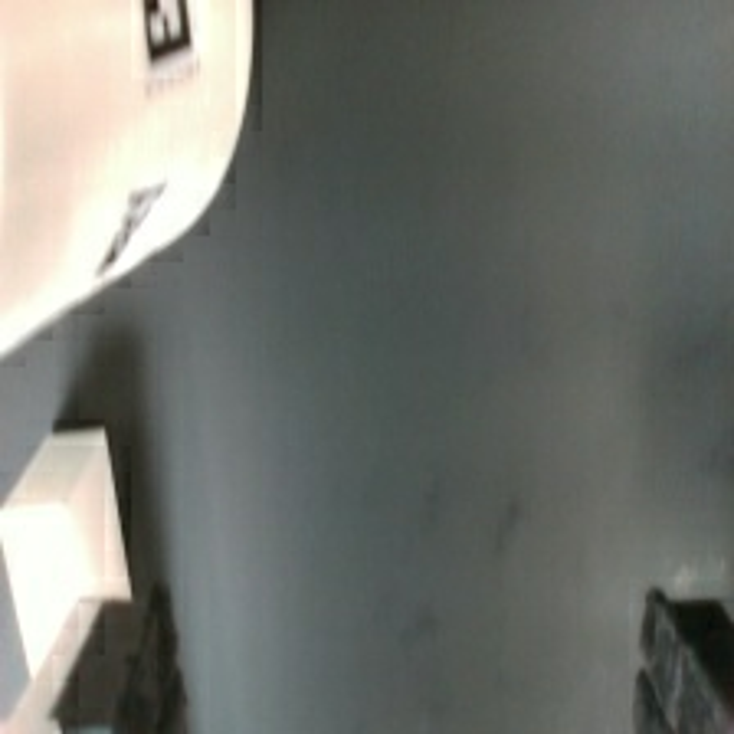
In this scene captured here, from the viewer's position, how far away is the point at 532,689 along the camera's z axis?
0.22 metres

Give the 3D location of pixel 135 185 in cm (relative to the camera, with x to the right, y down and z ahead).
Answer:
(-5.2, -2.2, 11.5)

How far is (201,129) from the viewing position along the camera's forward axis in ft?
0.45

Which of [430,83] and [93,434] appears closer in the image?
[430,83]

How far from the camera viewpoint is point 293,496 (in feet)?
0.64

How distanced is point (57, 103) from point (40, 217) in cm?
1.1

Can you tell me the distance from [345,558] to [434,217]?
8.2 cm

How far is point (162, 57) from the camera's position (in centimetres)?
11.3

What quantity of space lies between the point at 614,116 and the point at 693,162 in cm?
2.9

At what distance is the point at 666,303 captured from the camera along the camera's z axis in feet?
0.60

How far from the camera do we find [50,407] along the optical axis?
18.4 cm

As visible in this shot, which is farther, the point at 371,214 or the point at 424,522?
the point at 424,522

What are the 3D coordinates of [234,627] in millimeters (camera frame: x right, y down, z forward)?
(-55, 60, 206)

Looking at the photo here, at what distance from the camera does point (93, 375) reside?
0.18 metres

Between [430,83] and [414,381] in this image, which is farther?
[414,381]

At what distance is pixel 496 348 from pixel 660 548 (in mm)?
83

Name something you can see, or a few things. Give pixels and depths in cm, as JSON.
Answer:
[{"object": "shade", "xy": [116, 149], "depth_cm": 10.4}]

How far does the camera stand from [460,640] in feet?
0.69
